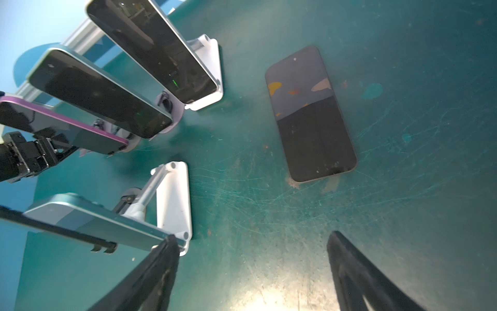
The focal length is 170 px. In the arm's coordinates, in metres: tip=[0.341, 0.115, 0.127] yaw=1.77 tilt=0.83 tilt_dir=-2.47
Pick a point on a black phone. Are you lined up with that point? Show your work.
Black phone: at (64, 75)
Going straight down, the gripper lands at: (295, 215)
Gap right in the picture: about -0.213 m
Gap up in the picture: about 0.142 m
Picture right, in the arm's axes = (cos(yaw), sin(yaw)) = (cos(1.77), sin(1.77)) = (-0.198, 0.980)
Picture up, in the arm's axes = (-sin(yaw), cos(yaw)) = (-0.980, -0.198)
Move = gap right * picture right + gap up * picture up = -0.213 * (-0.198, 0.980) + 0.142 * (-0.980, -0.198) = (-0.097, -0.237) m
New position = tip + move = (0.341, 0.115) + (-0.097, -0.237) = (0.244, -0.122) m
Distance to move = sqrt((-0.097)^2 + (-0.237)^2) = 0.256 m
Lined up (within 0.02 m)? 0.256 >= 0.02, so no
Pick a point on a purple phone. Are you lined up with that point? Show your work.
Purple phone: at (70, 136)
Going straight down, the gripper lands at: (295, 215)
Gap right in the picture: about -0.325 m
Gap up in the picture: about 0.103 m
Picture right, in the arm's axes = (cos(yaw), sin(yaw)) = (cos(1.77), sin(1.77)) = (-0.198, 0.980)
Picture up, in the arm's axes = (-sin(yaw), cos(yaw)) = (-0.980, -0.198)
Move = gap right * picture right + gap up * picture up = -0.325 * (-0.198, 0.980) + 0.103 * (-0.980, -0.198) = (-0.037, -0.339) m
New position = tip + move = (0.341, 0.115) + (-0.037, -0.339) = (0.304, -0.224) m
Distance to move = sqrt((-0.037)^2 + (-0.339)^2) = 0.341 m
Lined up (within 0.02 m)? 0.341 >= 0.02, so no
